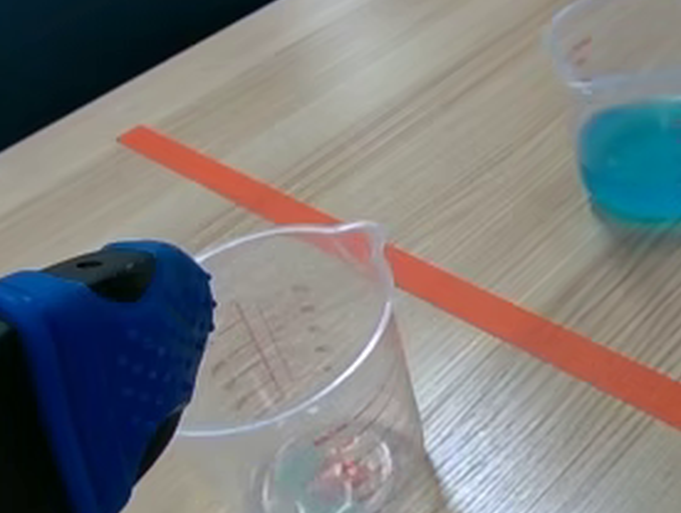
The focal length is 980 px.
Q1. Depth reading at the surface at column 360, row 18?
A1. Approximately 70.3 centimetres.

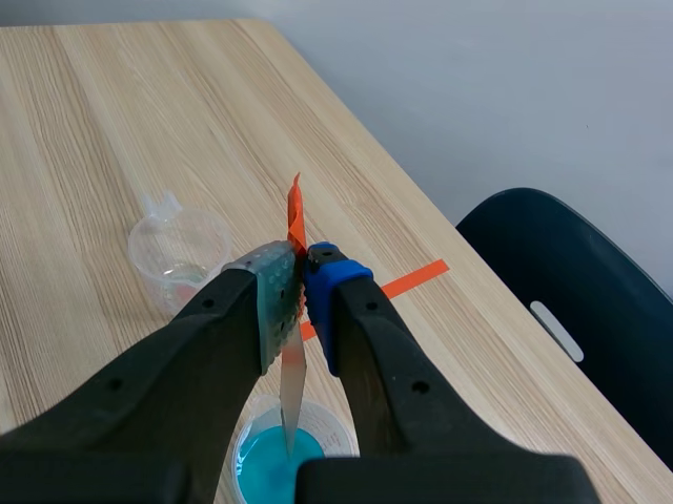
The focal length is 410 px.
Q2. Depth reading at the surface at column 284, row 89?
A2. Approximately 73.0 centimetres.

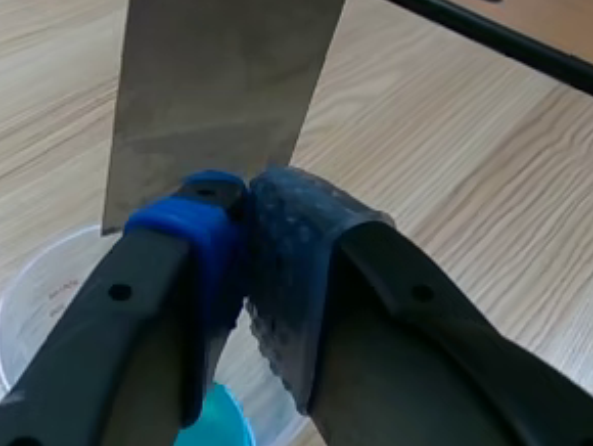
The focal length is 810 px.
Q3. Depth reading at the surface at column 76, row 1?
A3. Approximately 52.2 centimetres.

